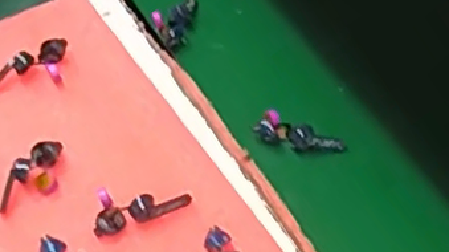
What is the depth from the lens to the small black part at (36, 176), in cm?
43.3
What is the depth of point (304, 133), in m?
0.458
